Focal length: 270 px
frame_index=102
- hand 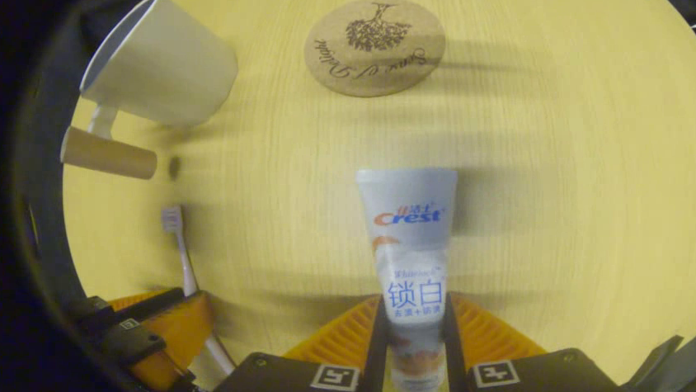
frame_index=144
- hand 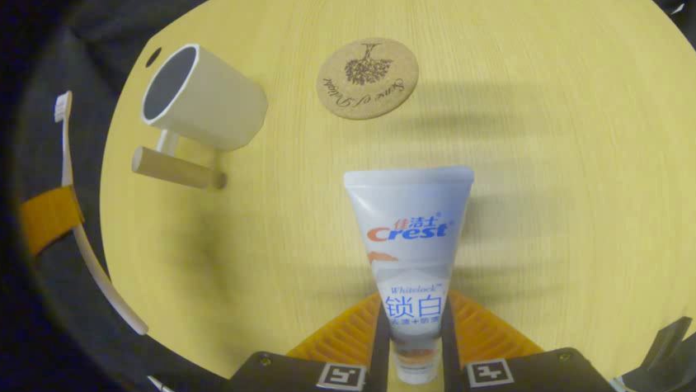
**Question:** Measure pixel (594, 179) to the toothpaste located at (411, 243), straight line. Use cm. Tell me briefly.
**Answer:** About 18.7 cm, straight-line.

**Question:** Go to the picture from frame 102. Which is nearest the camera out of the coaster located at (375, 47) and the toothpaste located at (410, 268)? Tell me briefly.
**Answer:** The toothpaste, by the look of it.

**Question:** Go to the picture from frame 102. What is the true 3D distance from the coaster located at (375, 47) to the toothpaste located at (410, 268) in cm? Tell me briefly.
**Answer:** They're about 15.2 cm apart.

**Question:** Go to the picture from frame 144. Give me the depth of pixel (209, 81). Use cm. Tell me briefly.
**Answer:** Estimated at 17.0 cm.

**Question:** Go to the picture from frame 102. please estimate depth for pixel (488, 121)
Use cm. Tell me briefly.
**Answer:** Maybe 13.8 cm.

